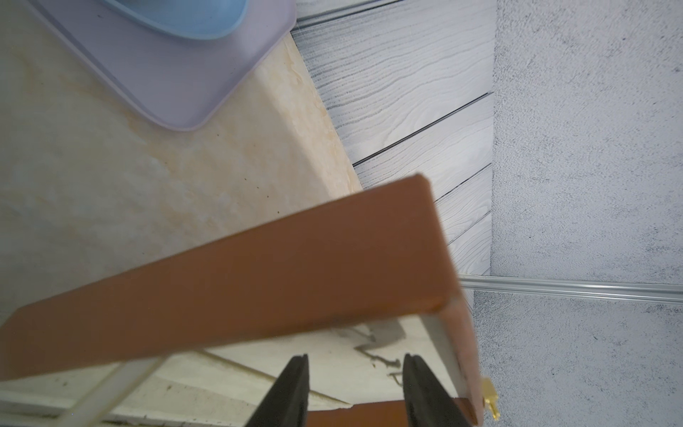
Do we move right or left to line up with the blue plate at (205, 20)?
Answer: Left
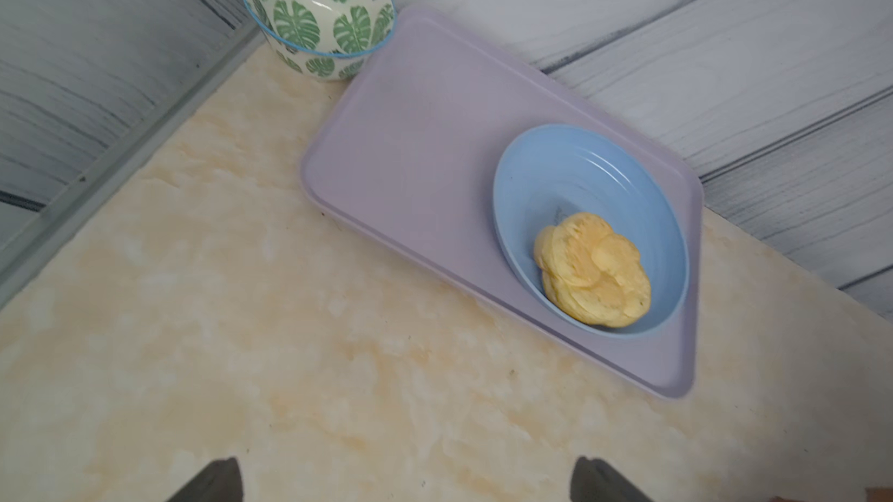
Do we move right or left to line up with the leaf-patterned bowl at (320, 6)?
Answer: Left
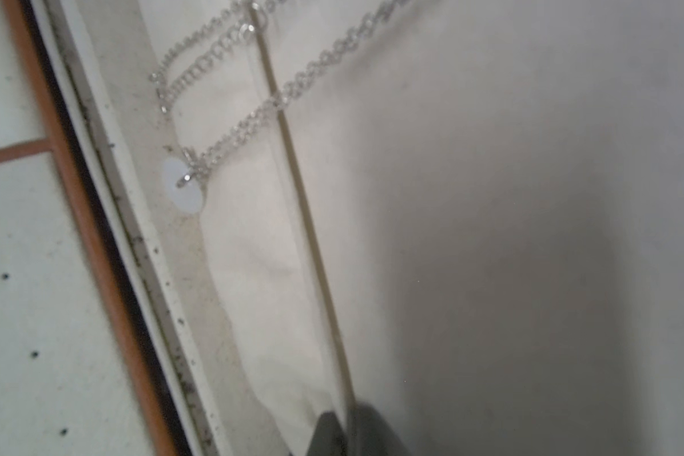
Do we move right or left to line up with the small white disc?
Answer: Left
